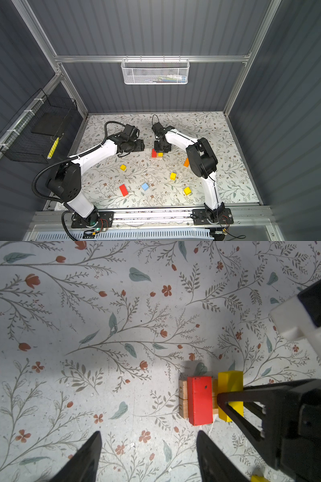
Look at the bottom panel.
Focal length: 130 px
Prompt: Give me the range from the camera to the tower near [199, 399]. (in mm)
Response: 185

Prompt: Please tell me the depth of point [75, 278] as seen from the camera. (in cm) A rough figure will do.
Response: 16

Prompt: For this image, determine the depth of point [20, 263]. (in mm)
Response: 145

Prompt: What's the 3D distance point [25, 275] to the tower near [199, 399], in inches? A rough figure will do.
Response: 10

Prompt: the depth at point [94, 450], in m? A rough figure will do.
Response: 0.08

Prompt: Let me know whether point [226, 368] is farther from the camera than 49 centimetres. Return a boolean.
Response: false

